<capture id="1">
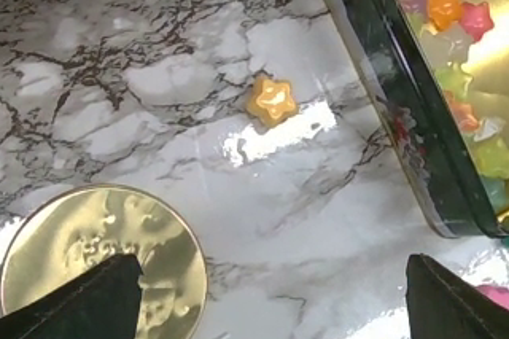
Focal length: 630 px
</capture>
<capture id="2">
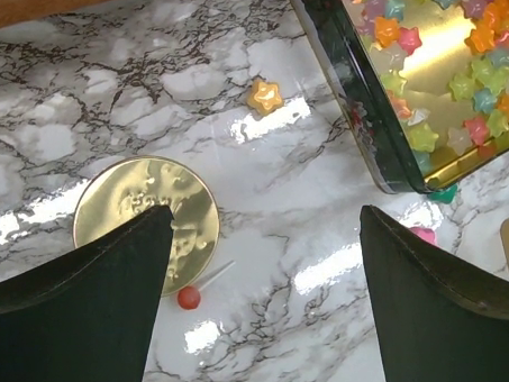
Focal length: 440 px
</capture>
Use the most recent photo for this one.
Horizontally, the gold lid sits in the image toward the left.
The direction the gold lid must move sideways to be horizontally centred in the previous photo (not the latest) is right.
